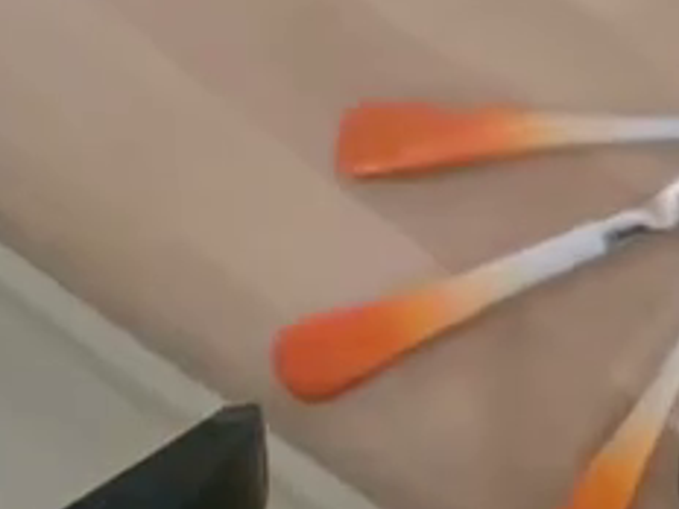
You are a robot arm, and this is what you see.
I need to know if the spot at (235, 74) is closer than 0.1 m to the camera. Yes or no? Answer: No.
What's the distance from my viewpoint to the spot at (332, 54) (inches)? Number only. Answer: 11
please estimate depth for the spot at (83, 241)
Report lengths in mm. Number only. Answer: 302
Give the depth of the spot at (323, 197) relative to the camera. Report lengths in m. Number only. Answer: 0.28
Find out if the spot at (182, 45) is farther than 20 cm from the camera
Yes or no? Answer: Yes.
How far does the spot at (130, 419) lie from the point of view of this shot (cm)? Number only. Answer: 29
